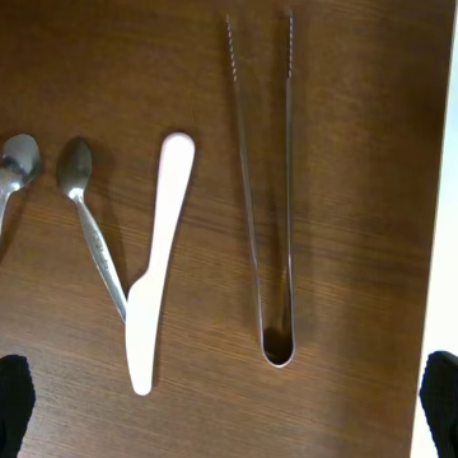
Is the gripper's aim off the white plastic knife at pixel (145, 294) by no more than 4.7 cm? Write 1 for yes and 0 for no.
0
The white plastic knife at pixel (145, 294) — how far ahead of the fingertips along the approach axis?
159 mm
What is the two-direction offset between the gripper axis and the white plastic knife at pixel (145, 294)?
left by 56 mm and down by 88 mm
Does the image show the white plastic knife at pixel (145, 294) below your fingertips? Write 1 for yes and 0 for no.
0
